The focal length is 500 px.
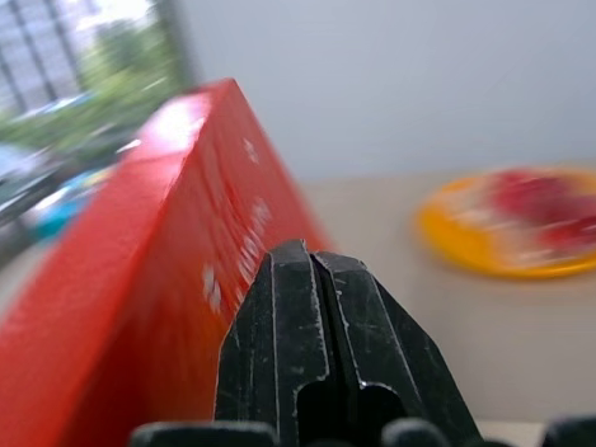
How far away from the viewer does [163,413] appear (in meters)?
0.100

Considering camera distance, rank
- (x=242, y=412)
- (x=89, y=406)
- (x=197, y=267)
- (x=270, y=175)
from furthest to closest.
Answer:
(x=270, y=175) > (x=197, y=267) > (x=89, y=406) > (x=242, y=412)

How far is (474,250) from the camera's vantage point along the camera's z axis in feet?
1.386

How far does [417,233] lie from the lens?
0.492m

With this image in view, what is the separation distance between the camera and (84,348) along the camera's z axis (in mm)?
95

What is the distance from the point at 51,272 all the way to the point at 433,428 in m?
0.096

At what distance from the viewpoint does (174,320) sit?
11.2 cm

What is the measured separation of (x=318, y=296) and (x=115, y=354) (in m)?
0.045

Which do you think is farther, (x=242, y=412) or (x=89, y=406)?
(x=89, y=406)

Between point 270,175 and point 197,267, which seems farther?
point 270,175

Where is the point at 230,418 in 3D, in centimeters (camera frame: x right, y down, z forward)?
(-0.8, 2.5, 6.2)

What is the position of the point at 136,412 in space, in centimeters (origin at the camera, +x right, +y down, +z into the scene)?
(-3.2, 3.7, 9.6)

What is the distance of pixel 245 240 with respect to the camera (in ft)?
0.533

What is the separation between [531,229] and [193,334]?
0.366 m

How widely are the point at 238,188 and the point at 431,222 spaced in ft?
1.098

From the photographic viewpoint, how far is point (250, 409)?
0.200 ft

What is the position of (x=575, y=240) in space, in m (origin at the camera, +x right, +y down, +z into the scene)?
(0.211, 0.013, 0.391)

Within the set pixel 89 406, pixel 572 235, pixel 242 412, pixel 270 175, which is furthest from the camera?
pixel 572 235

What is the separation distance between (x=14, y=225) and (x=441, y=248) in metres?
0.515

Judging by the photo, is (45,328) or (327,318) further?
(45,328)

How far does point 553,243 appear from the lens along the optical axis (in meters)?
0.397

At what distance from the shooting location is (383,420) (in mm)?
63

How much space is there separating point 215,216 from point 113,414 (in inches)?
2.69
